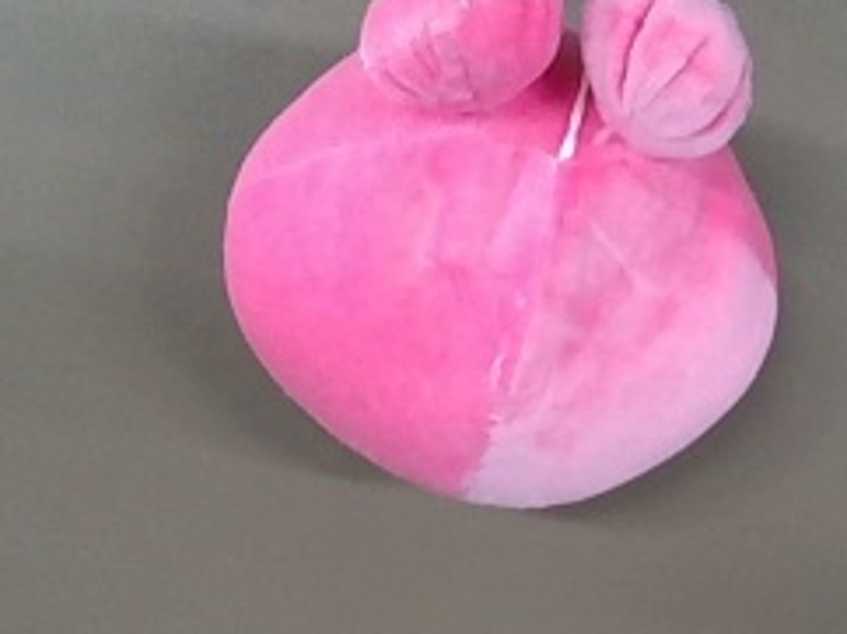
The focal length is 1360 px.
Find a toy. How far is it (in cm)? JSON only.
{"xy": [509, 281], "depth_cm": 39.9}
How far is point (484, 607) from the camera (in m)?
0.56
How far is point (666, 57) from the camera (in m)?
0.36
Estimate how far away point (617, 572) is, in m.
0.56
